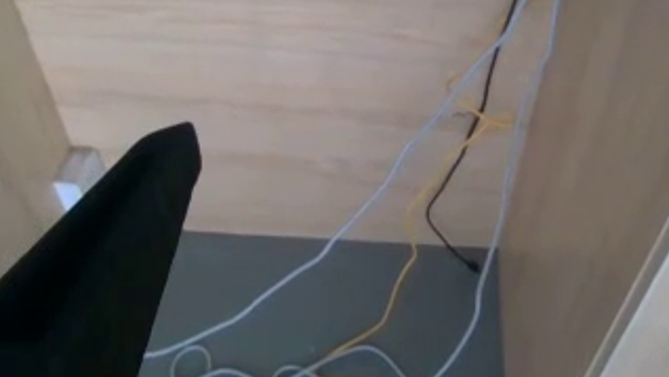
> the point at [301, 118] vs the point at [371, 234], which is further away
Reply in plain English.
The point at [371, 234] is further away.
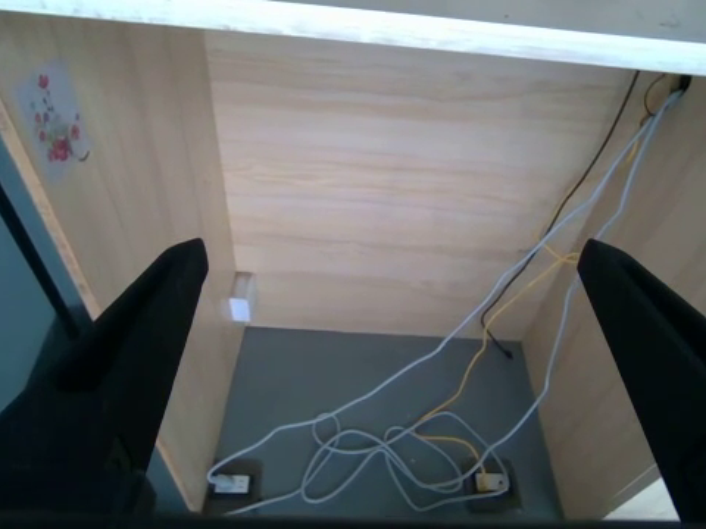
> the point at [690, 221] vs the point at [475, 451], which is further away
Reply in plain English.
The point at [475, 451] is further away.
